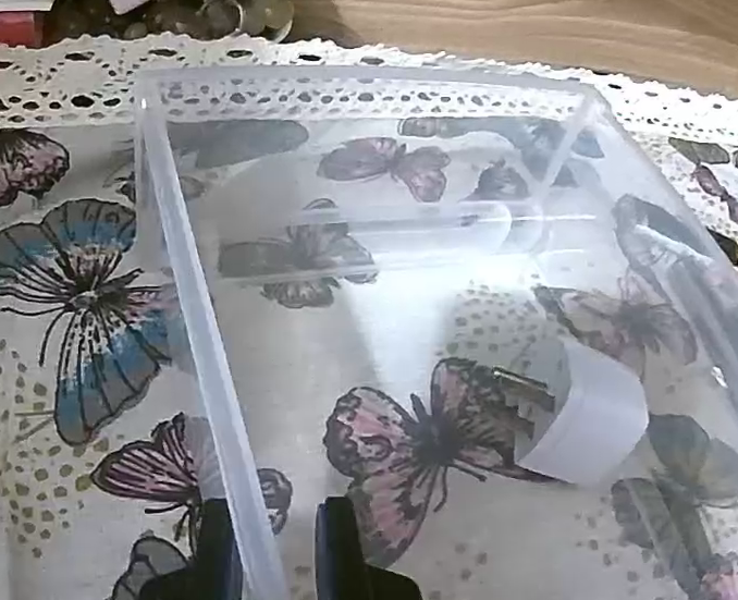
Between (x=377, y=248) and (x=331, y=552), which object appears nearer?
(x=331, y=552)

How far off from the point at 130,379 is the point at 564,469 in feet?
0.450

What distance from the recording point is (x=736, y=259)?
302mm

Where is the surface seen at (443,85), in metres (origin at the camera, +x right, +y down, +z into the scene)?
(0.025, -0.069, 0.207)

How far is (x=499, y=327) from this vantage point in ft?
0.797

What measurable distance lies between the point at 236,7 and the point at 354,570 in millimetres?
243

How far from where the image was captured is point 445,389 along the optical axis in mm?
218

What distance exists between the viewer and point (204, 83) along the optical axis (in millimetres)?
176

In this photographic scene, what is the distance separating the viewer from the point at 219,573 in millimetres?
90

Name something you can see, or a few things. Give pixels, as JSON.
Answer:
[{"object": "clear plastic bin", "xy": [502, 345]}]

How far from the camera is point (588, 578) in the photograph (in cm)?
18.5

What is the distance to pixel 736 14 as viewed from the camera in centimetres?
44.0

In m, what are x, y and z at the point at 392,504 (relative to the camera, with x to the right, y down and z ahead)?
(0.007, 0.058, 0.186)

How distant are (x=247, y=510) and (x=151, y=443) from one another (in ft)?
0.300

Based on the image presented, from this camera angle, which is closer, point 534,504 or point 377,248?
point 534,504

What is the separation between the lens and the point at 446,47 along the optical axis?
15.85 inches

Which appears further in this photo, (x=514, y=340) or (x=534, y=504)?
(x=514, y=340)
